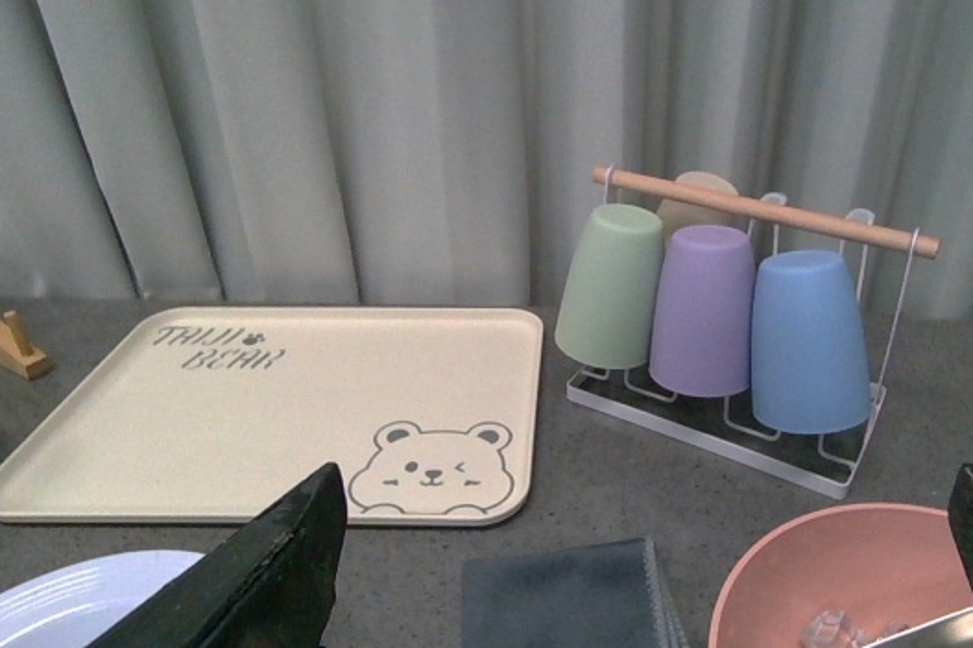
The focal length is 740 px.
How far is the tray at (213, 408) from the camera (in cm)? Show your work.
True size ≈ 38.5 cm
Edge pixels: (48, 417), (534, 417)
Size in the image = 534 − 48 = 486 px
Depth = focal length × true size / size in the image = 740 × 38.5 / 486 = 58.6 cm
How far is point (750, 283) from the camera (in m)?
0.495
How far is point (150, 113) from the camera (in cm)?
65.1
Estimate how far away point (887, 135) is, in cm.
67.5
